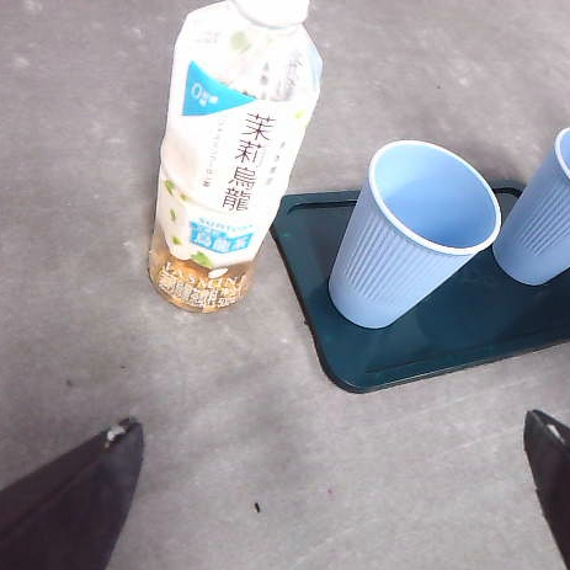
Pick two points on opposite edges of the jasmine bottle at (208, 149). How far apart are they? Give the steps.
Real span ~ 6.5 cm
Edges: (161, 143), (294, 161)
Apparent span = sqrt((294 - 161)**2 + (161 - 143)**2) = 134 px
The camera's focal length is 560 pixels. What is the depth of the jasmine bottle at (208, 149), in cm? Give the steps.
Distance = focal length * real span / apparent span = 560 * 6.5 / 134 = 27.2 cm
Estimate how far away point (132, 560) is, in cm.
27.8
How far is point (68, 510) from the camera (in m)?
0.094
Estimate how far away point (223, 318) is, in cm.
36.6
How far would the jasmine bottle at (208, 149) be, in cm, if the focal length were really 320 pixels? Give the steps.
Distance = focal length * real span / apparent span = 320 * 6.5 / 134 = 15.5 cm
